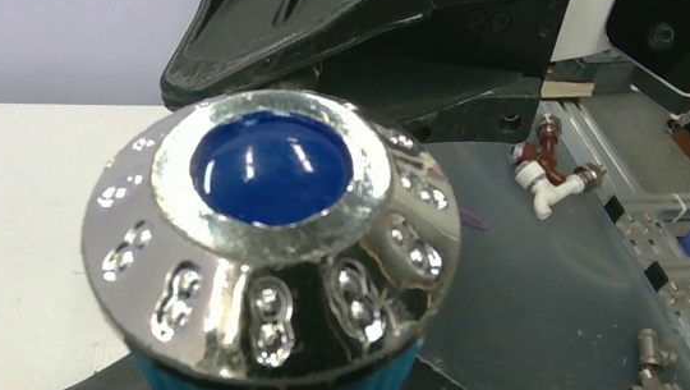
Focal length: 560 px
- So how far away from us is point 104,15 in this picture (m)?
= 0.752
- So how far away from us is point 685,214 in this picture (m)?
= 0.832
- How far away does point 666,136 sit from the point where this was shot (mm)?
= 2471
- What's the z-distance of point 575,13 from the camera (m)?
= 0.197
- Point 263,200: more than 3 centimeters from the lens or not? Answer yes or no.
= Yes.
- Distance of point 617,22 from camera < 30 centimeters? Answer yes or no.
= Yes.
